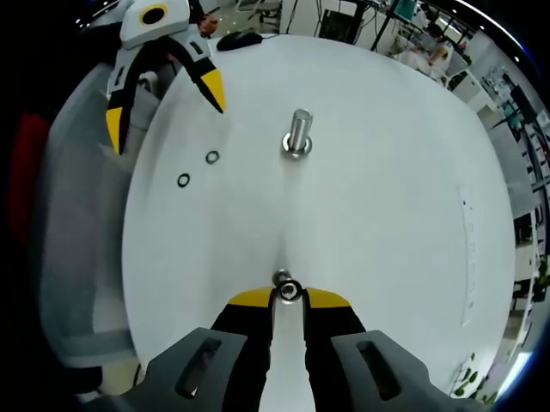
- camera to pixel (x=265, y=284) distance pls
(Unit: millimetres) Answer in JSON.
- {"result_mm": 177}
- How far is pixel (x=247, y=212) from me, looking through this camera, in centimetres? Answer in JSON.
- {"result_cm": 19.5}
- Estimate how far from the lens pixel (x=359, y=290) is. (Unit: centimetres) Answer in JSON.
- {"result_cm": 18.0}
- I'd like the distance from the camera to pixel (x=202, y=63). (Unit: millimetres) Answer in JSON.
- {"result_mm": 129}
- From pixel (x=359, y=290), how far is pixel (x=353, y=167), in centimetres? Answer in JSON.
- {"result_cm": 15.1}
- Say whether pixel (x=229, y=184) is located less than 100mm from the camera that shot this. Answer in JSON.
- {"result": false}
